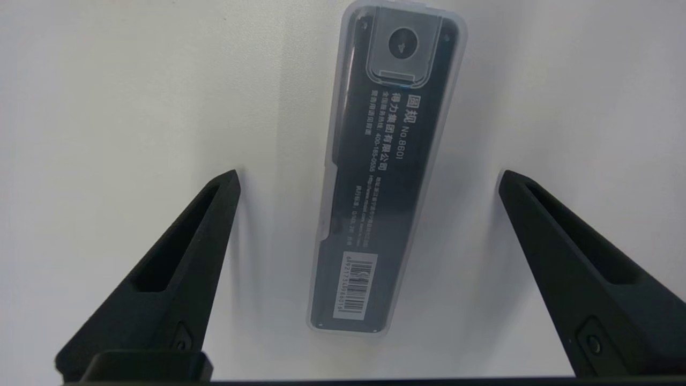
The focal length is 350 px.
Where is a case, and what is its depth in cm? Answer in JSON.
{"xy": [403, 38], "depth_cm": 10.1}
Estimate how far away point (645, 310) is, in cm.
6.8
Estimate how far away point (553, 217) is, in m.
0.094
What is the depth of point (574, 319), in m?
0.083
